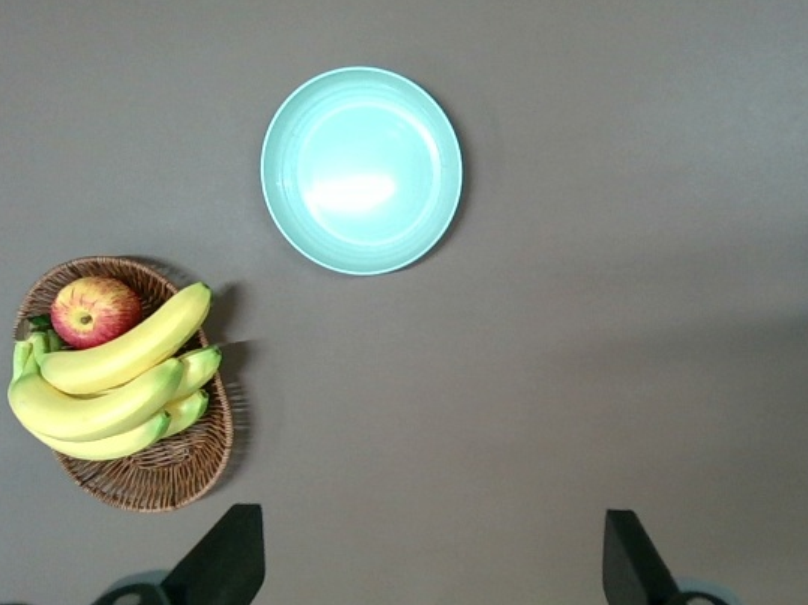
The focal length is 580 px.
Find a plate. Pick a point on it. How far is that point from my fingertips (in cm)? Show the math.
Where the fingertips would meet: at (434, 543), depth ~ 16.4 cm
Plate: at (362, 160), depth ~ 57.9 cm
Forward = object depth - fingertip depth = 57.9 - 16.4 = 41.5 cm
Right of the fingertips ~ -9.8 cm
Down from the fingertips ~ -22.5 cm
Distance = sqrt(forward**2 + right**2 + down**2) = sqrt(41.5**2 + (-9.8)**2 + (-22.5)**2) = 48.2 cm
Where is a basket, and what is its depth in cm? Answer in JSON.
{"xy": [168, 475], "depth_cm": 63.3}
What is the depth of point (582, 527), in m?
0.643
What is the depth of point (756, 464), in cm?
62.6
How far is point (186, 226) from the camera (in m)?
0.600
